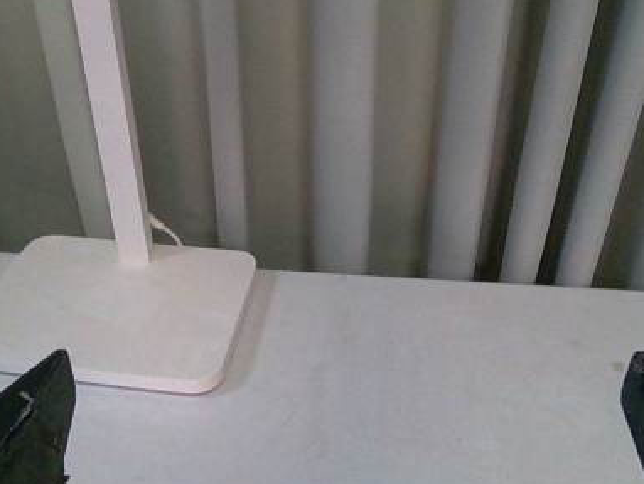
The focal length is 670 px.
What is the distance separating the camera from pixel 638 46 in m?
0.470

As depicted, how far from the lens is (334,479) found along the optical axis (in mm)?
393

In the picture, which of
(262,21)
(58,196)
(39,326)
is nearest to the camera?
(39,326)

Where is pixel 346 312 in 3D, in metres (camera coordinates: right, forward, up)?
(0.018, 0.527, -0.055)

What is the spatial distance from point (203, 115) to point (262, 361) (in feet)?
0.726

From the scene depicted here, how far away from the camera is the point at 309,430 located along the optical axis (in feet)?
1.388

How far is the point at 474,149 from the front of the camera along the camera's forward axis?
53.5 centimetres

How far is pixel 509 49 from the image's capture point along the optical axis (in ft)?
1.695

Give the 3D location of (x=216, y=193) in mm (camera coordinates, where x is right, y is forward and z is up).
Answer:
(-92, 580, 43)

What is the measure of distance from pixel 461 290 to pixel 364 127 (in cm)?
15.4

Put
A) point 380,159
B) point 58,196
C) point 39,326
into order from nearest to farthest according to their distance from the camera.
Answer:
point 39,326 < point 380,159 < point 58,196

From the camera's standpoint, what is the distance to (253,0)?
0.512 metres

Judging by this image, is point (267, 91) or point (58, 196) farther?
point (58, 196)

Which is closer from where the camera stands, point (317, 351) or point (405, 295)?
point (317, 351)

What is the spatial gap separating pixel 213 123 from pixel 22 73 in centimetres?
18.2

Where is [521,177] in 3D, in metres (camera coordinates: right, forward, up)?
(0.158, 0.543, 0.051)

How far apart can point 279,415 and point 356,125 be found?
23.7cm

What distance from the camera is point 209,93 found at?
0.531m

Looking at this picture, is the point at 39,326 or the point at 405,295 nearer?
the point at 39,326

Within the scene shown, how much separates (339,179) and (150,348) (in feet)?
0.694

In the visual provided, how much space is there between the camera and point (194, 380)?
435mm

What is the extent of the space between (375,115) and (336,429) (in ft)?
0.839

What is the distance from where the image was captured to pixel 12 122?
594 millimetres
